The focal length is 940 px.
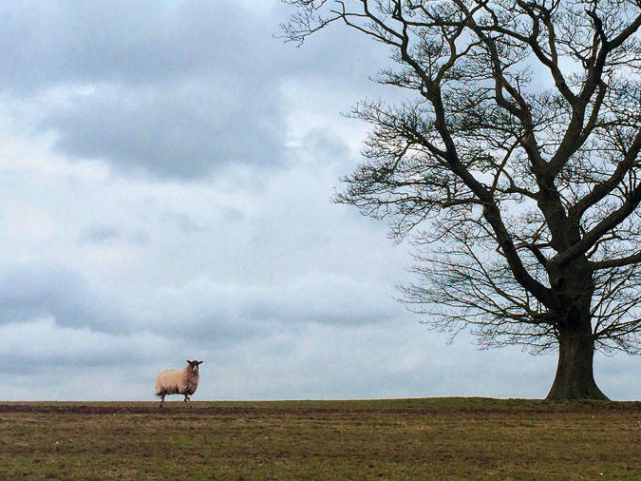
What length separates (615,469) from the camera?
48.0 ft

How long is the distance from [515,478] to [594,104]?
45.0ft

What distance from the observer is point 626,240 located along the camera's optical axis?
79.2ft

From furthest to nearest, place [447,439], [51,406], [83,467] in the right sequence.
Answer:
1. [51,406]
2. [447,439]
3. [83,467]

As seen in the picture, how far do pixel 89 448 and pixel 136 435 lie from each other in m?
1.29

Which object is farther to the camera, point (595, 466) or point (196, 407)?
point (196, 407)

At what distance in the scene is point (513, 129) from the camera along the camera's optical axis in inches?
946

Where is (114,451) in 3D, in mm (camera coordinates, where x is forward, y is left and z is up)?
(15422, 3328, -3415)

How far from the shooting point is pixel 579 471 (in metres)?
14.3

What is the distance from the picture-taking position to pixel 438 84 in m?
24.3

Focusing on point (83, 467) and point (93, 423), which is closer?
point (83, 467)

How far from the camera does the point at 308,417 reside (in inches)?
770

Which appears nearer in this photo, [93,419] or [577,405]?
[93,419]

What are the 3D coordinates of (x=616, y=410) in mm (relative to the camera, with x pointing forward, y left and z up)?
(21530, -6972, -3992)

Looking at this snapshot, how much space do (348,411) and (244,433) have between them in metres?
4.56

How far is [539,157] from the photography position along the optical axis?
79.3ft

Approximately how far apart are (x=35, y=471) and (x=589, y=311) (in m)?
15.1

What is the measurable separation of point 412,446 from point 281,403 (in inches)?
332

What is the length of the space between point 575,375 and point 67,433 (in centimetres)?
1316

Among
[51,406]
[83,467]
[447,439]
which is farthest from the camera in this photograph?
[51,406]

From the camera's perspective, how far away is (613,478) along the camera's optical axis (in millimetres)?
14053

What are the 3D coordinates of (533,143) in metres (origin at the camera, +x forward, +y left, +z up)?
(24.22, -5.57, 2.55)

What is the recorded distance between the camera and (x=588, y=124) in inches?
962
